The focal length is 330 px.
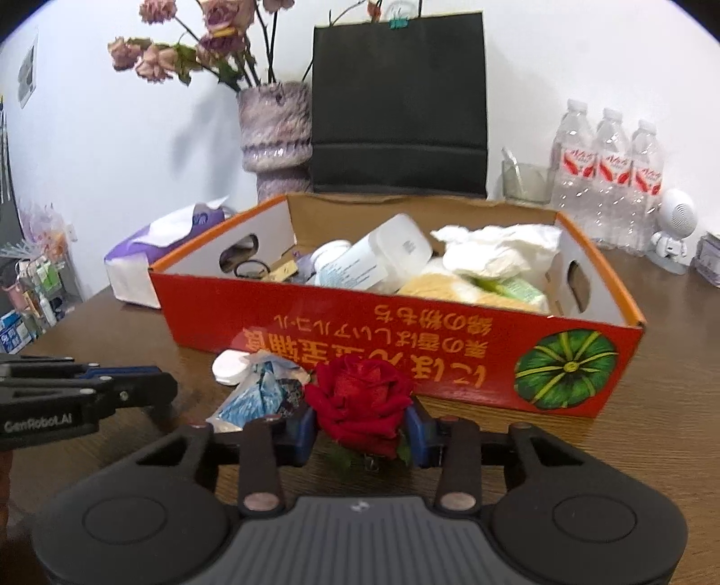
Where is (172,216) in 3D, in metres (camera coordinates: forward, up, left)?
(0.324, 0.124, 0.216)

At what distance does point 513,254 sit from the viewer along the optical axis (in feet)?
0.67

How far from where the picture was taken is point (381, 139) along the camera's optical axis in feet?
1.37

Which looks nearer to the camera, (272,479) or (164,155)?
(272,479)

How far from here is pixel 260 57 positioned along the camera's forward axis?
0.44m

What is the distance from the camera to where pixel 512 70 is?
370mm

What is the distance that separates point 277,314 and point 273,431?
0.358ft

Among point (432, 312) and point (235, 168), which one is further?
point (235, 168)

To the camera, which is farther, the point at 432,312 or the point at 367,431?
the point at 432,312

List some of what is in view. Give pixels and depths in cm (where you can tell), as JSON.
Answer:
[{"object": "red cardboard box", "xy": [360, 329], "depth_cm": 18.2}, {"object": "blue snack packet", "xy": [266, 396], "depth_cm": 18.2}, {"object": "white round case", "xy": [231, 366], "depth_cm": 21.6}, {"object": "white speaker", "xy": [675, 230]}]

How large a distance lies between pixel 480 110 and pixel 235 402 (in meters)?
0.42

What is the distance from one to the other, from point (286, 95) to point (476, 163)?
0.31 meters

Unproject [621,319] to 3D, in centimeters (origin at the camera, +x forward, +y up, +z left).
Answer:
(15.1, 0.3, -15.1)

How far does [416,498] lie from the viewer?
0.06 meters

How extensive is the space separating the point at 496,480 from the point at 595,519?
0.11 metres

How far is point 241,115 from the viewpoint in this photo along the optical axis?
1.467 feet

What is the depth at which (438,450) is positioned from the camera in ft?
0.30

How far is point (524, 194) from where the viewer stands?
1.454 ft
